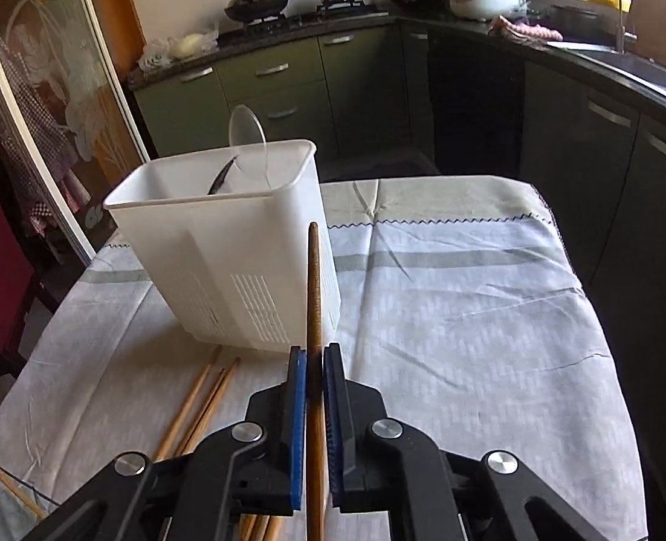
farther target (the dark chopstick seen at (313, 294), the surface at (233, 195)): the surface at (233, 195)
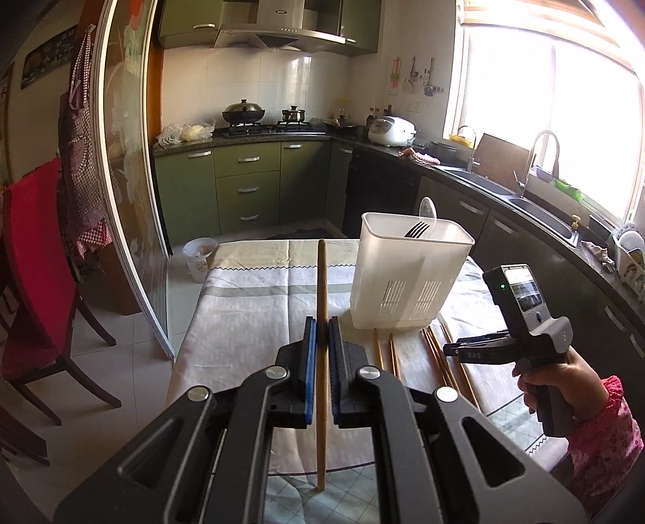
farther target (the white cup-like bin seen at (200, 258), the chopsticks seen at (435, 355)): the white cup-like bin
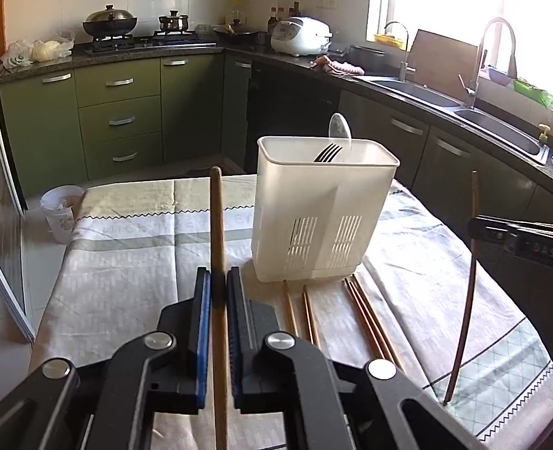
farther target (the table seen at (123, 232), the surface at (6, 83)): the surface at (6, 83)
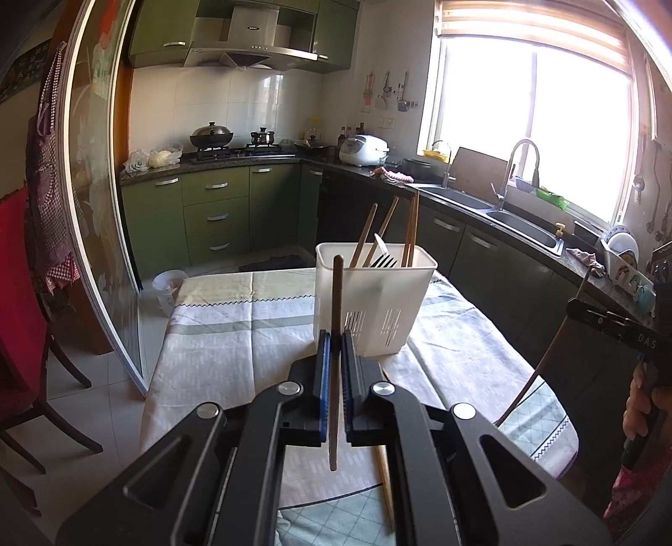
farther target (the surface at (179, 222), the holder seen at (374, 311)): the surface at (179, 222)
